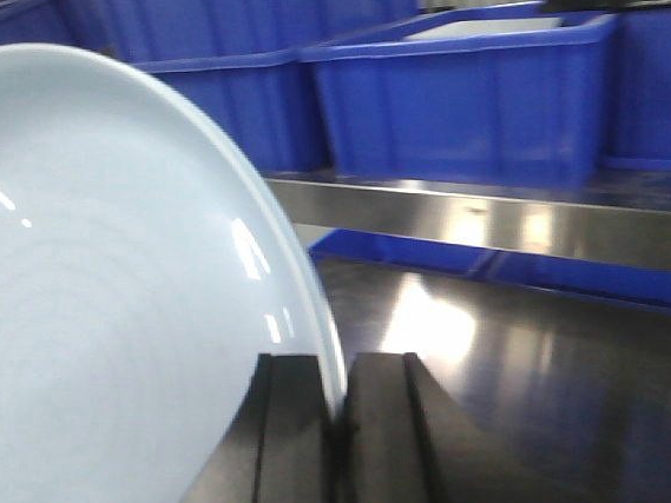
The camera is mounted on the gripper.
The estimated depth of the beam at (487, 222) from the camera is 60.5cm.
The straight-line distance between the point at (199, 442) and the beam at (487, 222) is 49.8cm.
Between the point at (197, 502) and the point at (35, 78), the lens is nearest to the point at (197, 502).
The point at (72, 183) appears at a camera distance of 15.7cm.
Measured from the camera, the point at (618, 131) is 66.9cm away.
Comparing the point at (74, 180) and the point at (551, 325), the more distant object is the point at (551, 325).
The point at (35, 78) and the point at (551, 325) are 54.2cm apart.
